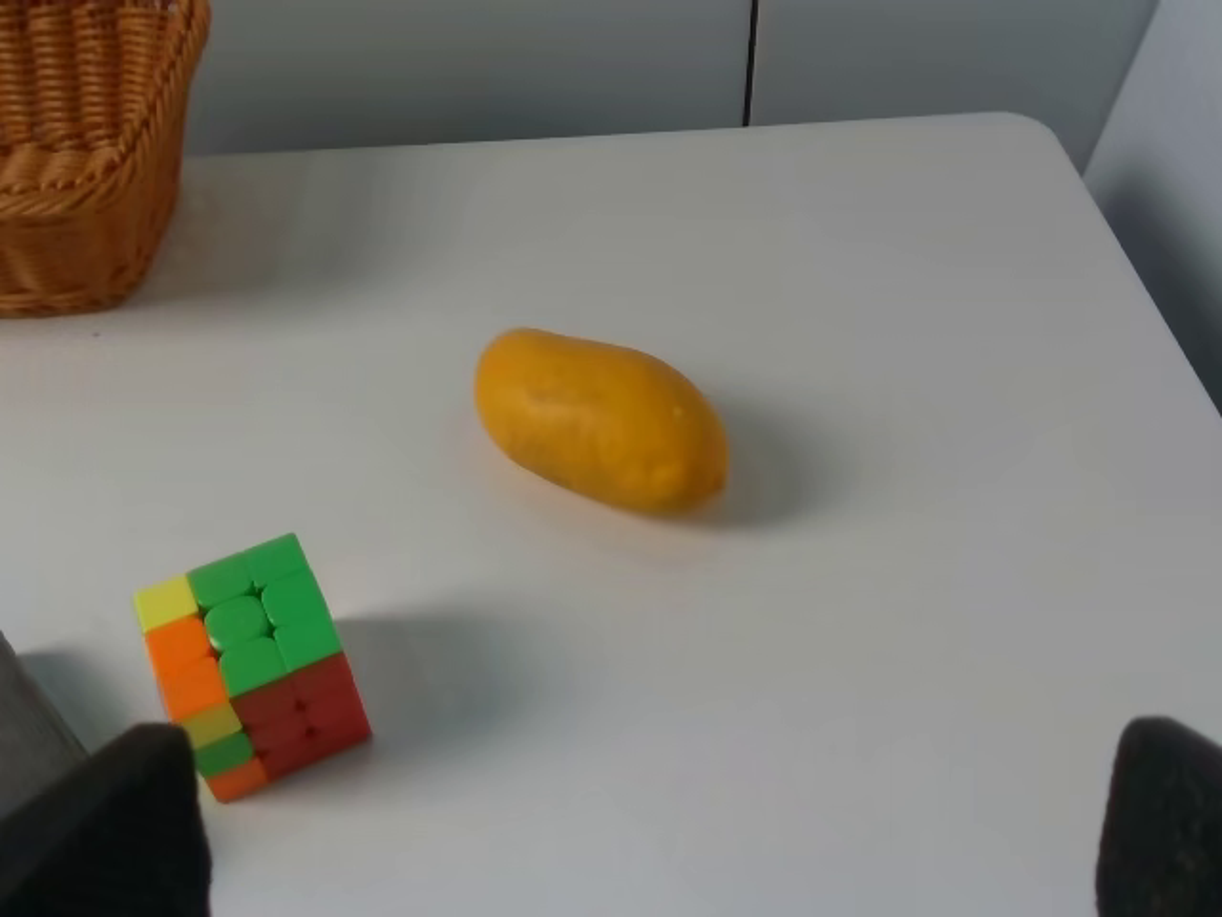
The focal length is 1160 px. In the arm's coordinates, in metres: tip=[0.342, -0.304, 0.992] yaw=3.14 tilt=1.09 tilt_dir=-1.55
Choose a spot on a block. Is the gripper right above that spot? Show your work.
Block: pixel (25, 711)
Spot straight below the gripper: below the image
Gap right in the image ~ -0.194 m
Gap up in the image ~ 0.133 m
Image right, in the arm's axes = (cos(yaw), sin(yaw)) = (cos(3.14), sin(3.14)) = (-1.000, 0.002)
Image up, in the arm's axes = (-sin(yaw), cos(yaw)) = (-0.002, -1.000)
Move = gap right * image right + gap up * image up = -0.194 * (-1.000, 0.002) + 0.133 * (-0.002, -1.000) = (0.194, -0.133) m
New position = tip + move = (0.342, -0.304) + (0.194, -0.133) = (0.536, -0.437) m
Length of the move = sqrt(0.194**2 + (-0.133)**2) = 0.235 m
Lined up (within 0.02 m)? 0.235 >= 0.02, so no
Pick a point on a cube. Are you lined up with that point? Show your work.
Cube: pixel (264, 660)
Spot straight below the gripper: below the image
Gap right in the image ~ -0.107 m
Gap up in the image ~ 0.129 m
Image right, in the arm's axes = (cos(yaw), sin(yaw)) = (cos(3.14), sin(3.14)) = (-1.000, 0.002)
Image up, in the arm's axes = (-sin(yaw), cos(yaw)) = (-0.002, -1.000)
Move = gap right * image right + gap up * image up = -0.107 * (-1.000, 0.002) + 0.129 * (-0.002, -1.000) = (0.107, -0.129) m
New position = tip + move = (0.342, -0.304) + (0.107, -0.129) = (0.449, -0.433) m
Length of the move = sqrt(0.107**2 + (-0.129)**2) = 0.168 m
Lined up (within 0.02 m)? 0.168 >= 0.02, so no
